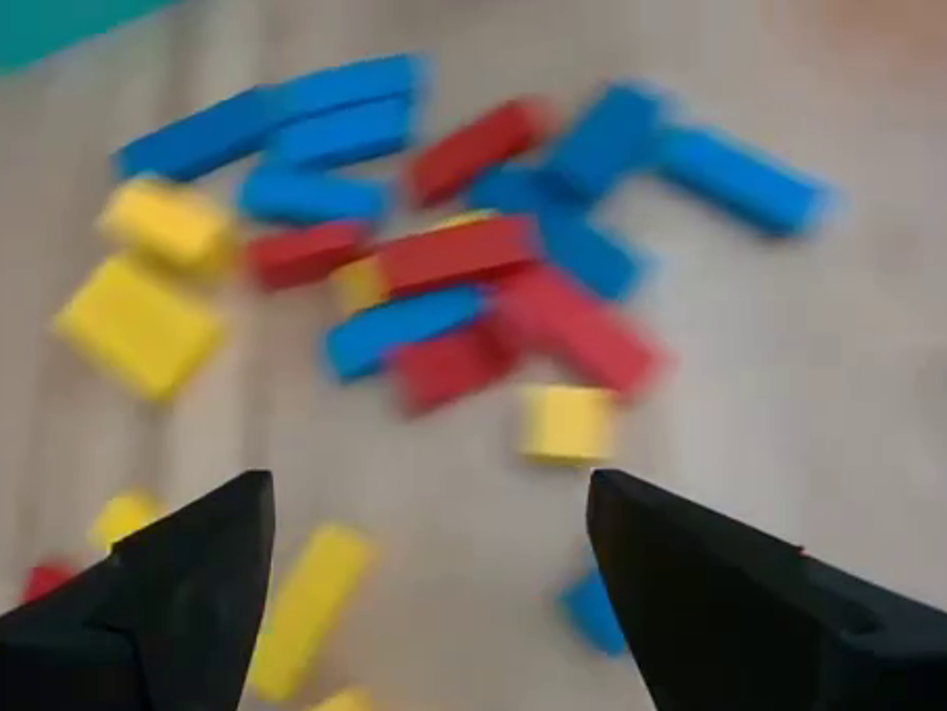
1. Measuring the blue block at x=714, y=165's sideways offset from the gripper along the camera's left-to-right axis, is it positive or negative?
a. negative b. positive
b.
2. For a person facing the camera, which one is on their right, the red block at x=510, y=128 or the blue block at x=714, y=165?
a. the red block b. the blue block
a.
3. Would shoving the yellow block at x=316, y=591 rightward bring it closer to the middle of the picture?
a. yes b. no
a.
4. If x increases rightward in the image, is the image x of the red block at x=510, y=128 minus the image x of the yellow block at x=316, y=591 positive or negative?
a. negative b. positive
b.
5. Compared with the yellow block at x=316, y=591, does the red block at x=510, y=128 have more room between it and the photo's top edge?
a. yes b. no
b.
